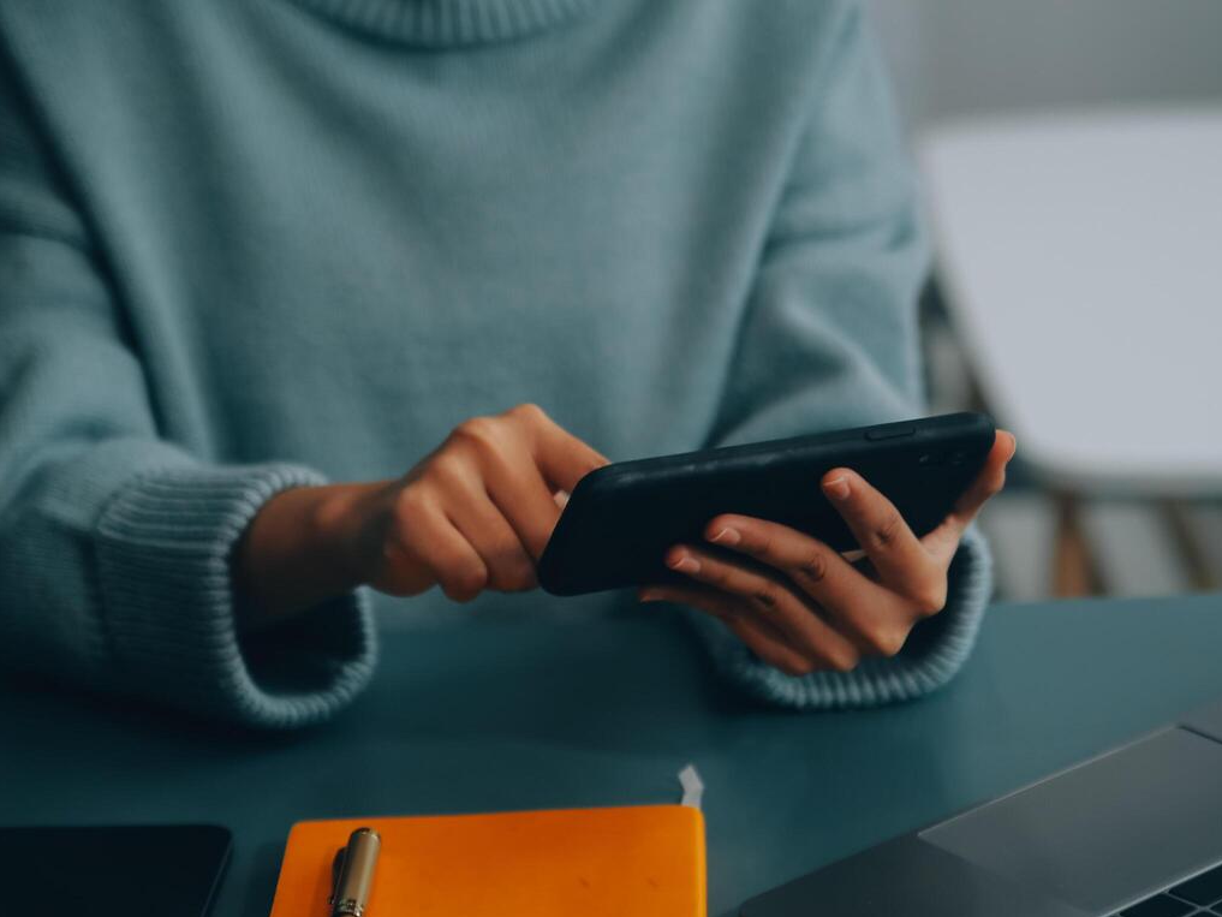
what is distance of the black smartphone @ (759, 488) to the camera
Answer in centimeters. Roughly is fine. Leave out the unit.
84
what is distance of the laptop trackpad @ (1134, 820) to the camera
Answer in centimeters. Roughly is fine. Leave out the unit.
86
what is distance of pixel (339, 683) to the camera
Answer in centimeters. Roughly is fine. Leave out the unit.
96
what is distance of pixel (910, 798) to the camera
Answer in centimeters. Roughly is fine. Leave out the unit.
90
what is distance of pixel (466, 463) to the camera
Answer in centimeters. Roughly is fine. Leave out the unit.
89
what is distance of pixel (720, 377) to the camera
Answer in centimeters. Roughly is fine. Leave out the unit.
118
